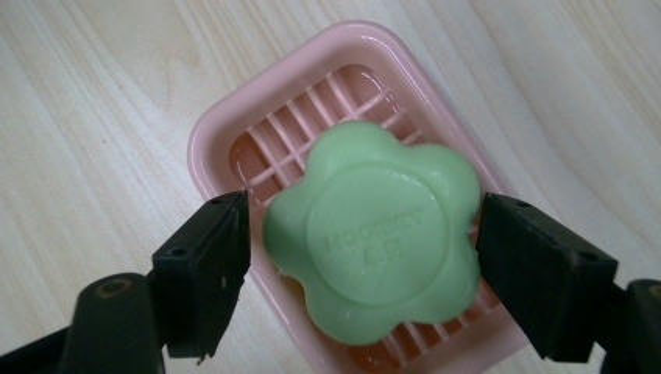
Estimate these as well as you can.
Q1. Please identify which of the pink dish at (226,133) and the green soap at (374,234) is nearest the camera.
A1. The green soap is nearer.

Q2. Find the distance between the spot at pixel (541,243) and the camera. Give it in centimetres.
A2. Maybe 6.9cm.

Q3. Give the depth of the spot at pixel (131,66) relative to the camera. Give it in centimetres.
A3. I'd say 15.2cm.

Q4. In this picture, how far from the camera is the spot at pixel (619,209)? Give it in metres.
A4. Roughly 0.134m.

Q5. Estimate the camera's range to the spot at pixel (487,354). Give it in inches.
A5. Roughly 4.3in from the viewpoint.

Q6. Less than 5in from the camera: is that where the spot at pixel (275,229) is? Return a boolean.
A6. true

